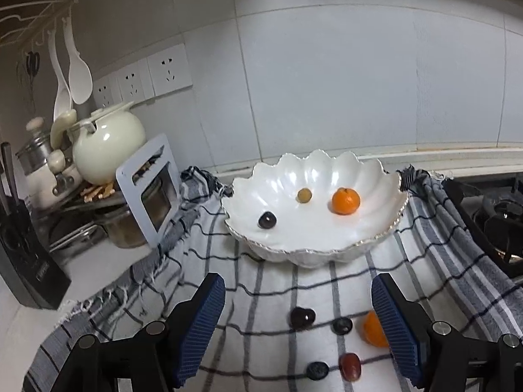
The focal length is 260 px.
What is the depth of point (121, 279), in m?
0.342
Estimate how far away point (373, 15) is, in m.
0.368
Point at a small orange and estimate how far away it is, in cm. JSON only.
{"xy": [372, 330], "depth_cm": 23.4}
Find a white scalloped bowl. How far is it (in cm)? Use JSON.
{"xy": [369, 180], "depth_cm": 46.0}
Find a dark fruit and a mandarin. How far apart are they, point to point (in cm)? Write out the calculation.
Dark fruit: pixel (266, 220), depth: about 41.3 cm
Mandarin: pixel (345, 200), depth: about 41.7 cm
Offset in the image plane: about 13.2 cm
Depth offset = 41.7 - 41.3 = 0.4 cm
Straight-line distance = sqrt(offset in the image plane^2 + depth offset^2) = sqrt(13.2^2 + 0.4^2) = 13.2 cm
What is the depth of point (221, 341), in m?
0.269
